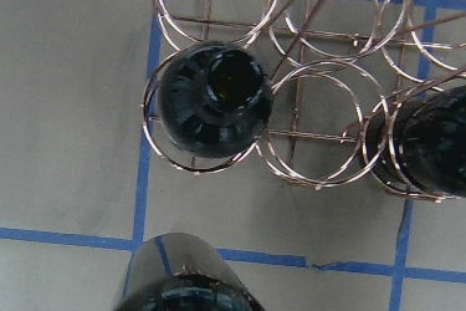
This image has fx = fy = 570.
### Judging by the image, how wide do you think the bottle at (215, 95) is (inches)? Tell me briefly.
2.7 in wide.

### What's the distance from my viewpoint to the bottle at (215, 95) (inches)? Tell me briefly.
Maybe 10.2 in.

